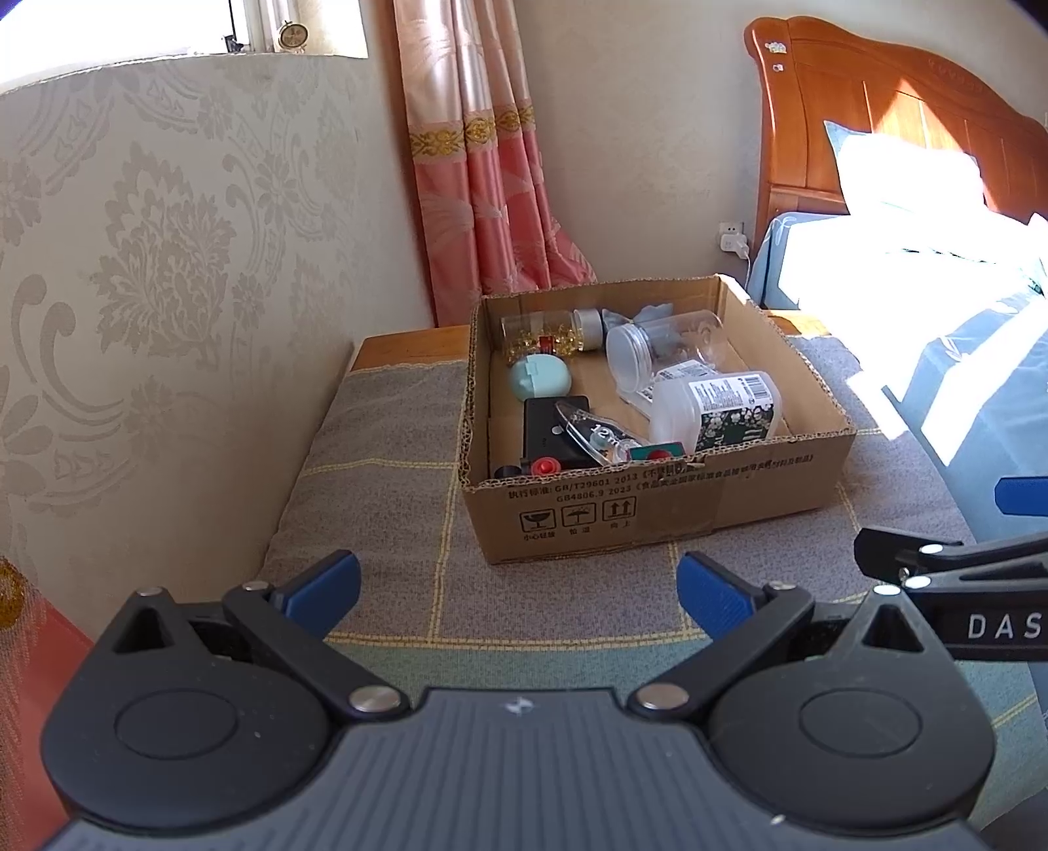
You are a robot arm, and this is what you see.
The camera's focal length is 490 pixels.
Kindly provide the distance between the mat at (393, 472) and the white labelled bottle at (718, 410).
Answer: They're about 9.6 in apart.
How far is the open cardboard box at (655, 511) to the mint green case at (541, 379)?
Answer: Best guess: 6.2 in.
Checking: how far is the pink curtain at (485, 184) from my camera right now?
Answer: Maybe 31.9 in.
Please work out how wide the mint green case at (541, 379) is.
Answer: Best guess: 2.0 in.
